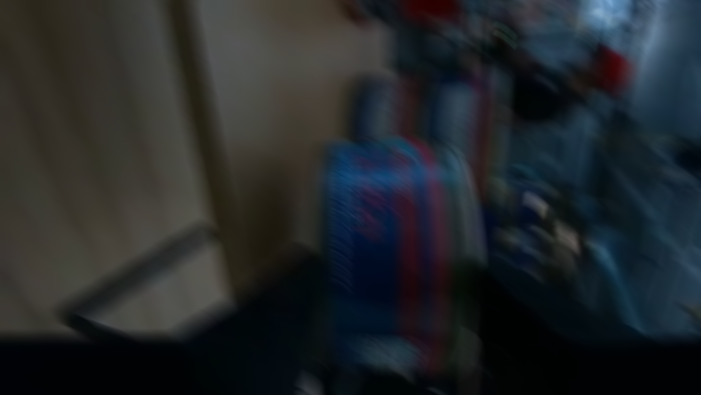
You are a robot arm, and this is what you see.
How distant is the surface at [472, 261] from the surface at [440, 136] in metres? 0.110
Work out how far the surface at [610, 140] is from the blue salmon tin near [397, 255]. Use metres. 4.367
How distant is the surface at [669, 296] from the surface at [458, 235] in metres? 4.061
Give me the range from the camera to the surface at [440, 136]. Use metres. 0.188
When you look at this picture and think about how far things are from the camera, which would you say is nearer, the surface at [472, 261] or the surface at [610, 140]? surface at [472, 261]
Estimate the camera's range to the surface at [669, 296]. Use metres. 3.018
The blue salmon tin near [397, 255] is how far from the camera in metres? 0.092
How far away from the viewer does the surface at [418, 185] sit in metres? 0.099
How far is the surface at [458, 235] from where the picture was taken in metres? 0.094
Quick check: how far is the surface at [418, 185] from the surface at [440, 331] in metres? 0.040
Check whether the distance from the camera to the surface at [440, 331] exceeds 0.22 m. No.
